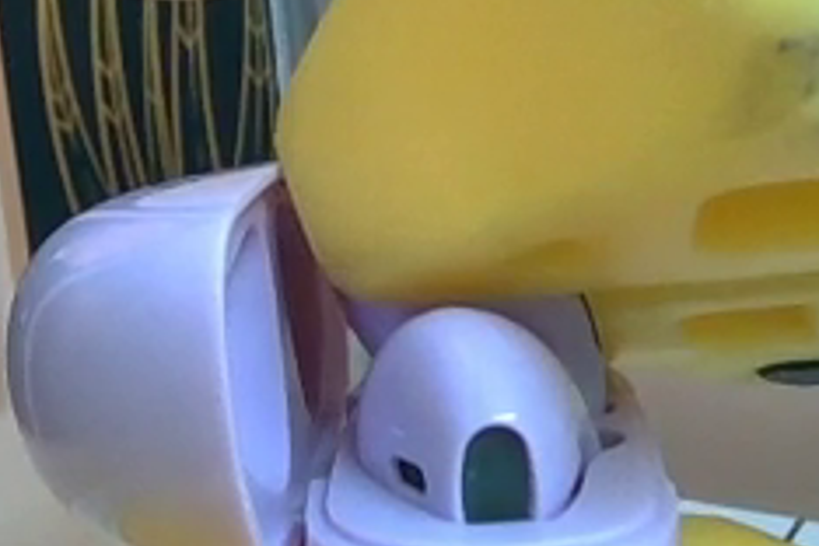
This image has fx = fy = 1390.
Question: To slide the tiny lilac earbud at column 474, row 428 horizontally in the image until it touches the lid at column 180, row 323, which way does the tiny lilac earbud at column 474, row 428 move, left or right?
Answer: Left.

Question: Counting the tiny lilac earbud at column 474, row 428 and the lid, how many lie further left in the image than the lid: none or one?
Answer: None.

